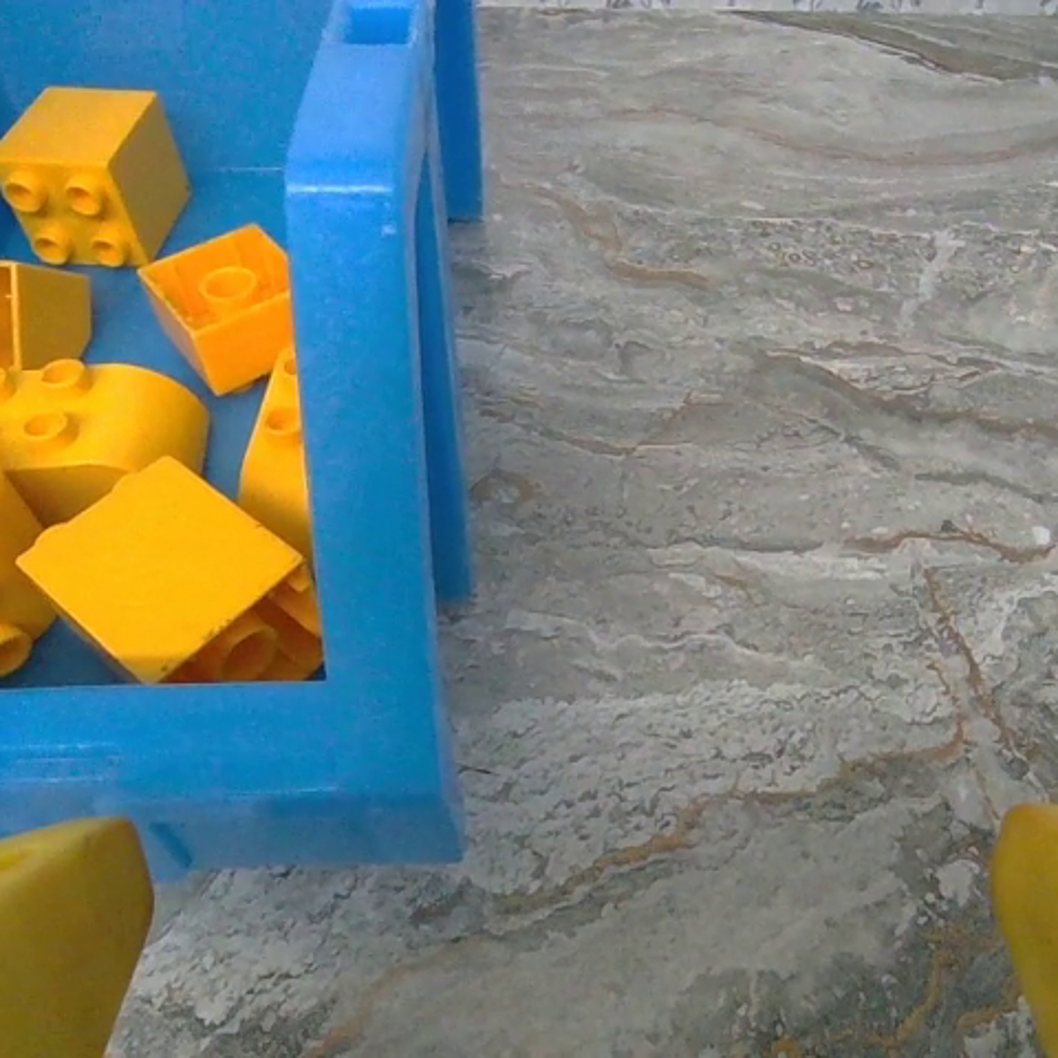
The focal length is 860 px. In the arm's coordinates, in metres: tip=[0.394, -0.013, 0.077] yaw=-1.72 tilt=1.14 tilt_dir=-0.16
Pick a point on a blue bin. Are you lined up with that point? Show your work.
Blue bin: at (9, 748)
Going straight down, the gripper lands at: (566, 983)
Offset right in the picture ≈ -0.071 m
Offset up in the picture ≈ 0.017 m
Picture right, in the arm's axes = (cos(yaw), sin(yaw)) = (cos(-1.72), sin(-1.72)) = (-0.149, -0.989)
Picture up, in the arm's axes = (-sin(yaw), cos(yaw)) = (0.989, -0.149)
Move = offset right · picture right + offset up · picture up = -0.071 · (-0.149, -0.989) + 0.017 · (0.989, -0.149) = (0.027, 0.068) m
Target = tip + move = (0.394, -0.013) + (0.027, 0.068) = (0.421, 0.055) m
Length of the move = √(0.027² + 0.068²) = 0.073 m
Lined up (within 0.02 m)? 0.073 ≥ 0.02, so no
